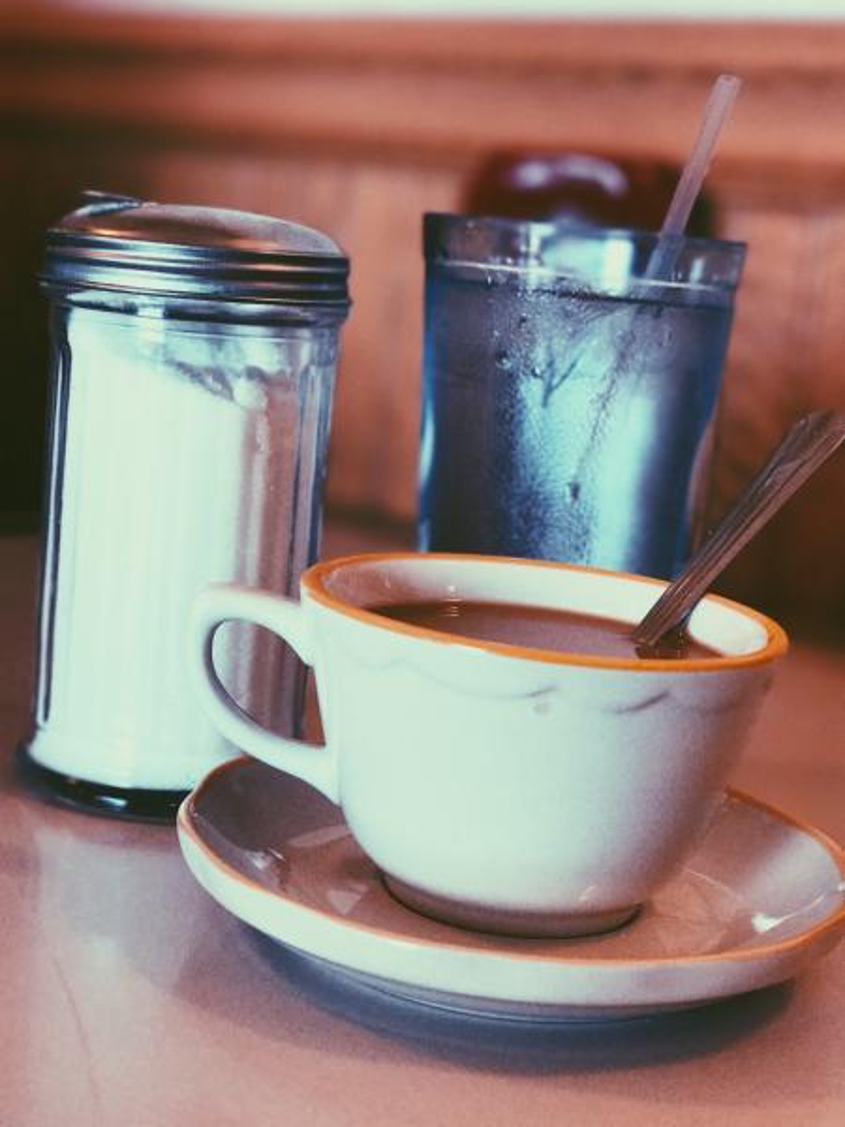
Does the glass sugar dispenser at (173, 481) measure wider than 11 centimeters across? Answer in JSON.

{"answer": false}

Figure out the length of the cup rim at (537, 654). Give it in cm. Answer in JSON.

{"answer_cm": 9.9}

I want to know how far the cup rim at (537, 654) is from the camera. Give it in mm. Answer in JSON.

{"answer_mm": 505}

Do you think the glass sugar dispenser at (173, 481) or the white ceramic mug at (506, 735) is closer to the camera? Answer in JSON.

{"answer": "white ceramic mug"}

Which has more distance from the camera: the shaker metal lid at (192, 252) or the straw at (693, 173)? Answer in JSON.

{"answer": "straw"}

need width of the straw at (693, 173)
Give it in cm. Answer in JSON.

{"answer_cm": 0.5}

